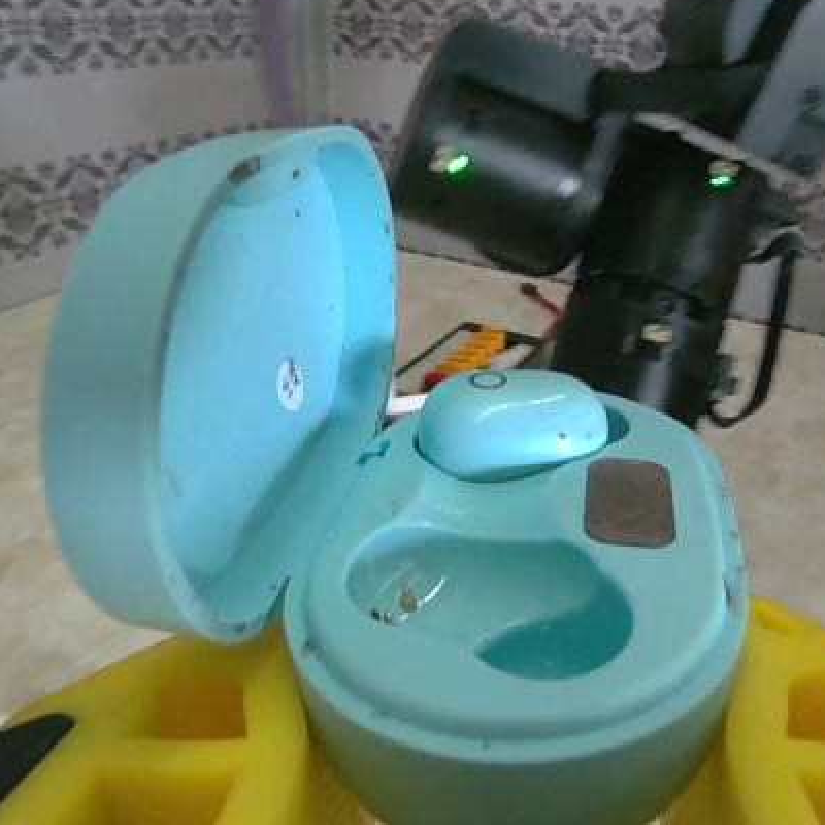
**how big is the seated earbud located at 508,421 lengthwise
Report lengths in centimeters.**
2.0 cm, roughly.

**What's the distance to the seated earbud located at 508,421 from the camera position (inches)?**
It's about 3.4 in away.

